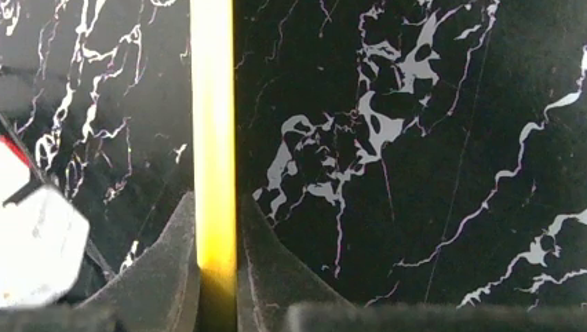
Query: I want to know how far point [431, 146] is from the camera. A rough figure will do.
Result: 0.29 m
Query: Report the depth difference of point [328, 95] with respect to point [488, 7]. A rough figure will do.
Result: 0.05 m
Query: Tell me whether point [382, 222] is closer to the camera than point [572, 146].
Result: No
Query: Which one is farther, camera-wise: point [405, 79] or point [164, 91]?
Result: Point [164, 91]
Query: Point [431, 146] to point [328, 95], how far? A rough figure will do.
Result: 0.06 m
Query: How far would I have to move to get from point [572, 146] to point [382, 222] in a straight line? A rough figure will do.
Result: 0.10 m
